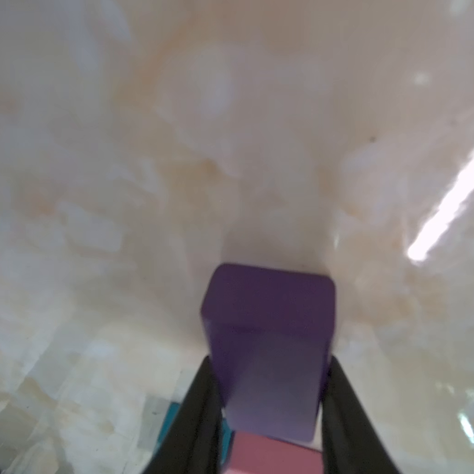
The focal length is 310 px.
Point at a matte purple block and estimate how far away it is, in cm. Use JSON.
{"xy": [266, 311], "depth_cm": 6.6}
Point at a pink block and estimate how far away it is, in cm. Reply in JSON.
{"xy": [269, 464], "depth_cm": 13.5}
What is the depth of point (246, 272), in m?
0.075
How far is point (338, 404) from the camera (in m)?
0.075
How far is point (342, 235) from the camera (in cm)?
6.7
